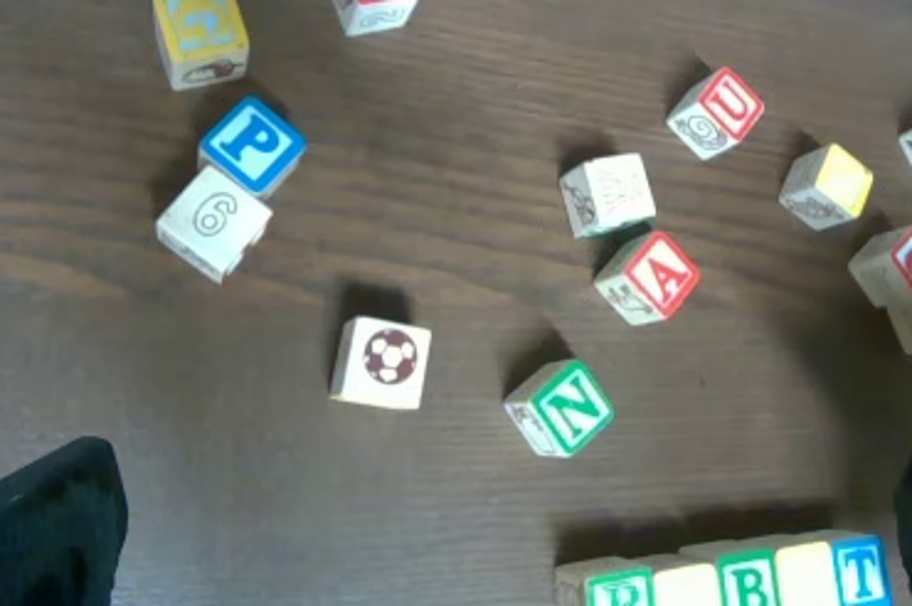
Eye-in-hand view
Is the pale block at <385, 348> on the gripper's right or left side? Confirmed: left.
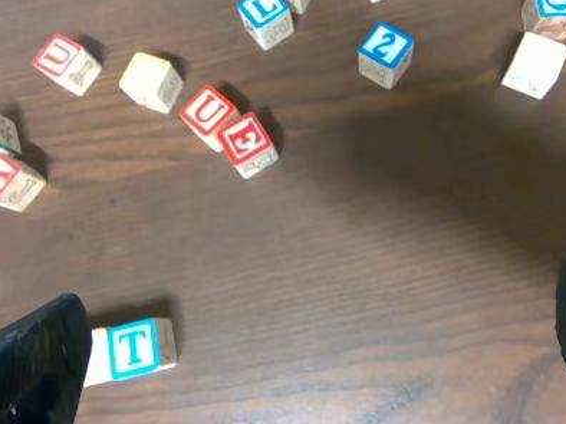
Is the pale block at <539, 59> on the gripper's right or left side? Confirmed: right.
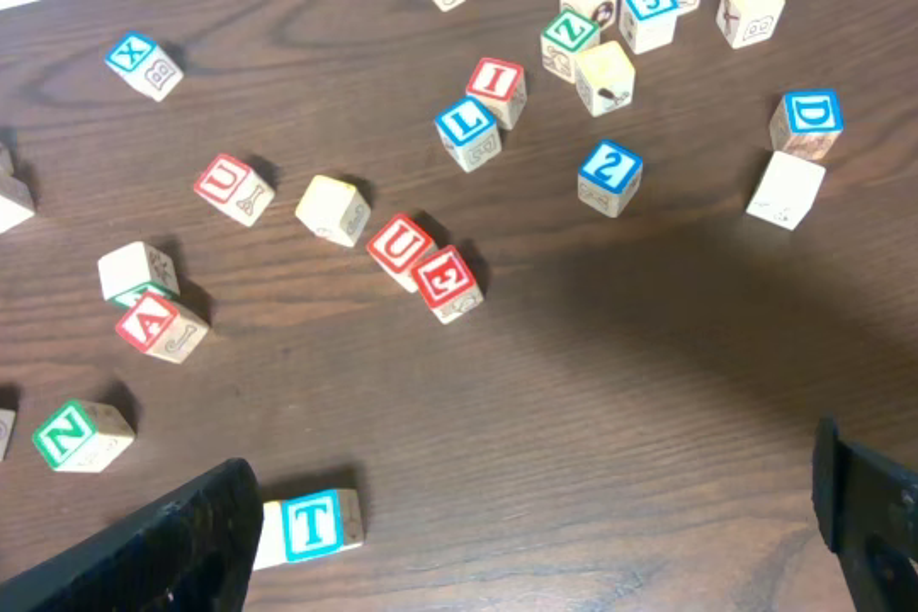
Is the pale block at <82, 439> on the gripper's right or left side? Confirmed: left.
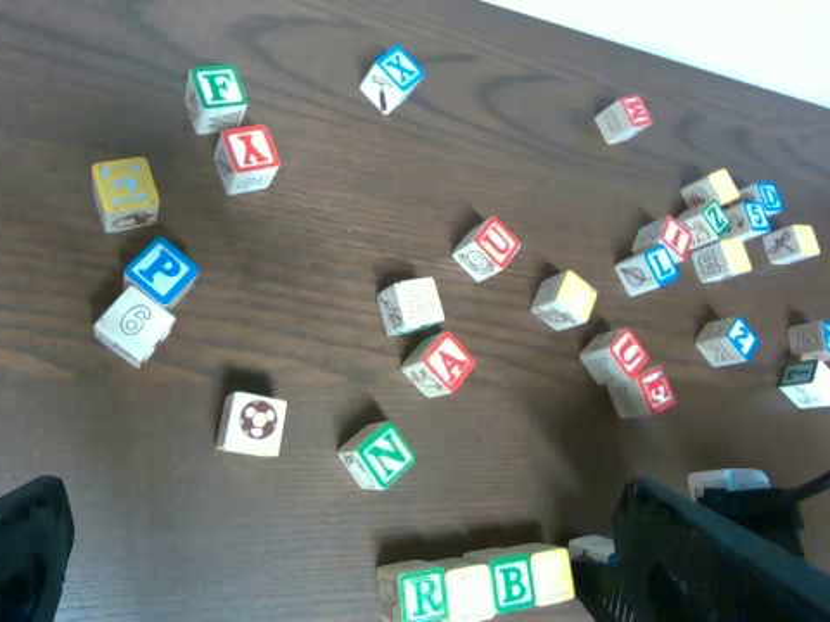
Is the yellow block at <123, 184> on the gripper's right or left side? Confirmed: left.
